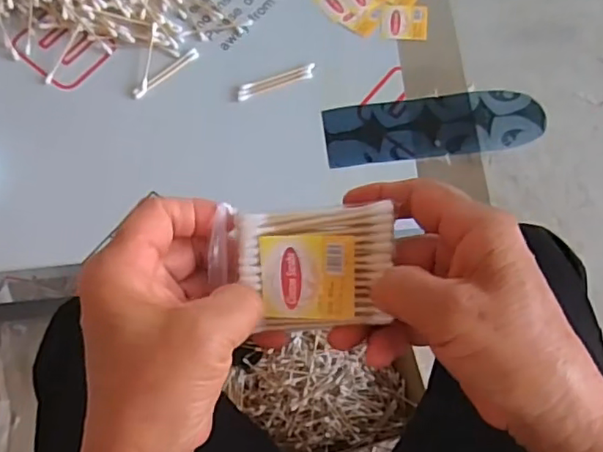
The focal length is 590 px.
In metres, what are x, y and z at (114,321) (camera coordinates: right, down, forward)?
(-0.072, 0.037, 0.229)

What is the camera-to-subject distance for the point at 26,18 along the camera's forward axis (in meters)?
0.581

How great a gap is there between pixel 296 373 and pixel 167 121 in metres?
0.441

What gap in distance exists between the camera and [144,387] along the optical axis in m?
0.220

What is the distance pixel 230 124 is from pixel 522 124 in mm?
261

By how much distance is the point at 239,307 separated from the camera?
0.783 ft

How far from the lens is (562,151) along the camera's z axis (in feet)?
3.273

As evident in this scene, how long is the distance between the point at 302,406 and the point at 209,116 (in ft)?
1.506

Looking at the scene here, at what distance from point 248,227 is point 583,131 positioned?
916 mm

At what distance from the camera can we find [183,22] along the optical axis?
57.7cm

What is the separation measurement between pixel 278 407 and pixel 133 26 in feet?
1.758

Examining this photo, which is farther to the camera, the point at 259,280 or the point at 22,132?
the point at 22,132

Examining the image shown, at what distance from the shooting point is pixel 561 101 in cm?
102.5

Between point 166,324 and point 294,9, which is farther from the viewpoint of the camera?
point 294,9

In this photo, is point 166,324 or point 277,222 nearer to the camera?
point 166,324

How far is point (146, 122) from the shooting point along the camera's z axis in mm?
549

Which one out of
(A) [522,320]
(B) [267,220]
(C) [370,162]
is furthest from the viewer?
(C) [370,162]

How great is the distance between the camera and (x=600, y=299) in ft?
2.978

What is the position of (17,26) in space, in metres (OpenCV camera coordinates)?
(-0.276, -0.193, 0.586)

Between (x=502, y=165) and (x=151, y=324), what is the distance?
89.1 centimetres

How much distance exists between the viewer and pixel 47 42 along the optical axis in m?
0.587

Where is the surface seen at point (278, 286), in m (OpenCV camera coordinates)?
(-0.011, 0.028, 0.275)

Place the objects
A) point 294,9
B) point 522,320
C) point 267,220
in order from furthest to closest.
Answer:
point 294,9 → point 267,220 → point 522,320
